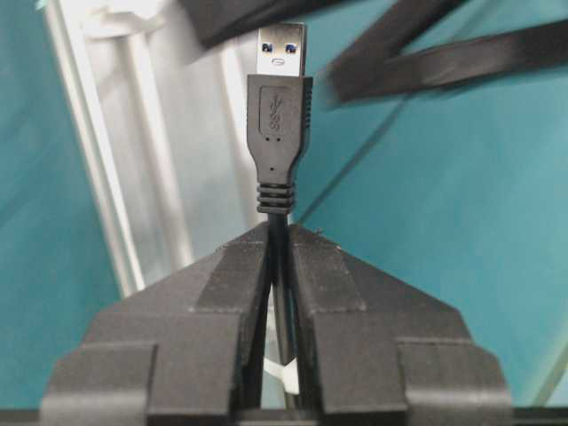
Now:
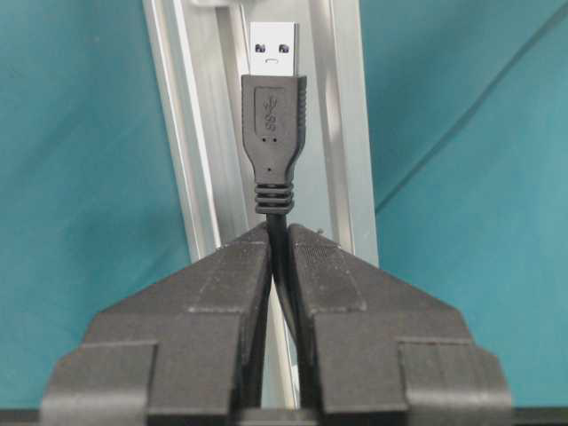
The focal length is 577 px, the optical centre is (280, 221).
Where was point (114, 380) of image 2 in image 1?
on the gripper
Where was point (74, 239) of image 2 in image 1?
out of view
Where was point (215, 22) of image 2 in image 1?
[113, 51]
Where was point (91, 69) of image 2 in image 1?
[0, 98]
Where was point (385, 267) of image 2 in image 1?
hidden
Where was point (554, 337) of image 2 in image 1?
[491, 331]
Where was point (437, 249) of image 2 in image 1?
[368, 254]
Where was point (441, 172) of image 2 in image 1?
[365, 179]
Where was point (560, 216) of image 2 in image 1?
[488, 214]
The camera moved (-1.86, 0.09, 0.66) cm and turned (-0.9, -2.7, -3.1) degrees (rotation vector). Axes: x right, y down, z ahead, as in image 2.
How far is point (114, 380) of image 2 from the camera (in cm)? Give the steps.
In image 1: it moves with the camera, so can't triangulate
Depth ~ 6.9 cm
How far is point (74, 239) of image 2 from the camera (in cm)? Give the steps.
In image 1: out of view, so can't triangulate
Depth ~ 18.2 cm
